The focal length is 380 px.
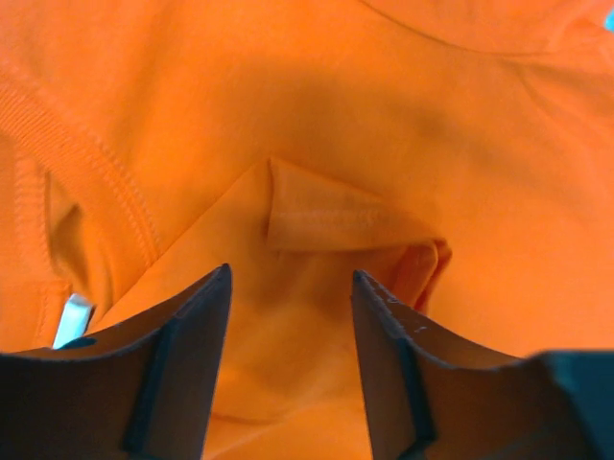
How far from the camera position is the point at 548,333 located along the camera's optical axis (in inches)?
9.12

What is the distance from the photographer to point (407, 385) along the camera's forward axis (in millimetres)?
67

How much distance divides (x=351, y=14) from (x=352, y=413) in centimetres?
20.7

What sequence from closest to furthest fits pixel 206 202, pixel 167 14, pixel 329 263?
pixel 167 14, pixel 206 202, pixel 329 263

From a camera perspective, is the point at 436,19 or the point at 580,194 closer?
the point at 436,19

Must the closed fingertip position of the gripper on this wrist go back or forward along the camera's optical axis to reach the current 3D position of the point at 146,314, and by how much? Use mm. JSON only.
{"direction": "back", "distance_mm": 54}

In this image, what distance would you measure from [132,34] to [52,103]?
4.0cm

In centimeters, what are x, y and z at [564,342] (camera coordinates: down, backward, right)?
(7.1, -23.7, 16.6)

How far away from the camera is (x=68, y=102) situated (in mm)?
140

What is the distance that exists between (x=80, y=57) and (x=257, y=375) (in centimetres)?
16.3

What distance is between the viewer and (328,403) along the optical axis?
0.704 ft

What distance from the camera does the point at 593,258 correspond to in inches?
8.47

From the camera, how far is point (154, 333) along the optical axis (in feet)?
0.27

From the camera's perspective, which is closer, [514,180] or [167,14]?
[167,14]

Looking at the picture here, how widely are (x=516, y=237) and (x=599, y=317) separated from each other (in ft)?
0.31

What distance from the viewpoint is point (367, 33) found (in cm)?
14.9

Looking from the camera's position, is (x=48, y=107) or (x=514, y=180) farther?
(x=514, y=180)

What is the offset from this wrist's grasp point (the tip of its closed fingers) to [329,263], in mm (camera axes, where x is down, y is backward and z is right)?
(-3, -35, 18)

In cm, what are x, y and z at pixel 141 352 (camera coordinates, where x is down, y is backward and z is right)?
(2.3, -7.0, -3.1)

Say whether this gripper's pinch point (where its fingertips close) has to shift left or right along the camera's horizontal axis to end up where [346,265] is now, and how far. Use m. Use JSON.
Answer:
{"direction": "right", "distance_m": 0.026}

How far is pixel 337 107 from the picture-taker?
158 millimetres

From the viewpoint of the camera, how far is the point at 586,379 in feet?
0.10

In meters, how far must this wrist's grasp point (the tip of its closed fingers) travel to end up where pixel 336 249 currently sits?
0.04

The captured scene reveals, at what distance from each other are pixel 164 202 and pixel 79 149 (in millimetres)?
37

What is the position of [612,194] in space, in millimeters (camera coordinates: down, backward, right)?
(-21, -202, 167)

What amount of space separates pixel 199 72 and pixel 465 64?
0.11 meters

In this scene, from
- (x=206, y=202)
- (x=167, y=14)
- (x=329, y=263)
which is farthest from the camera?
(x=329, y=263)
